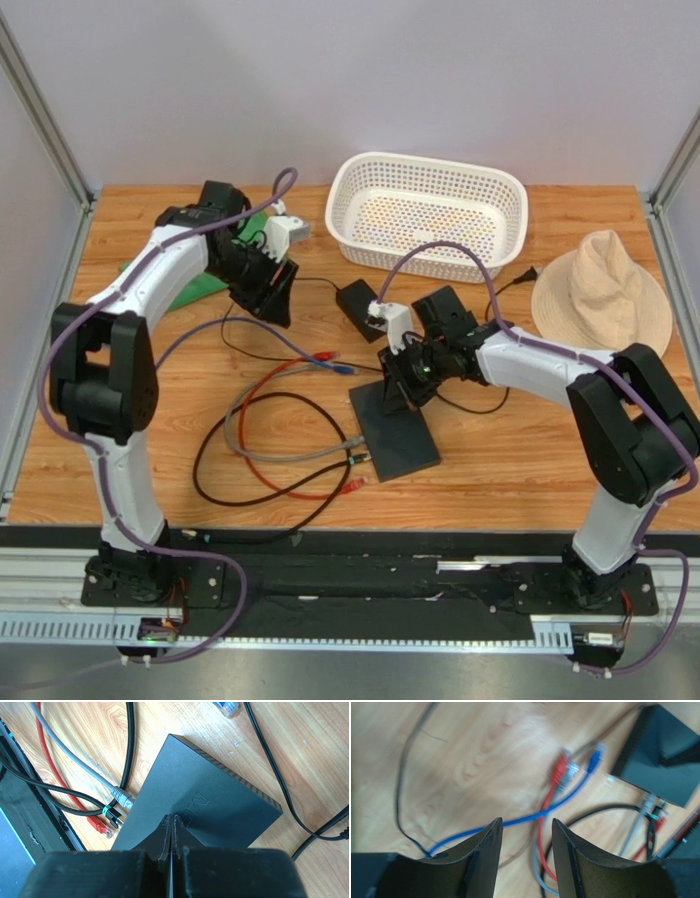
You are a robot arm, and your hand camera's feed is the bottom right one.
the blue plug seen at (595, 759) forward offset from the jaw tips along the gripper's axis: 10.9 cm
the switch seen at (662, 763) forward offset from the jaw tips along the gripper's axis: 12.1 cm
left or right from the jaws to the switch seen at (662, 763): right
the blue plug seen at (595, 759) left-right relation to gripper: right
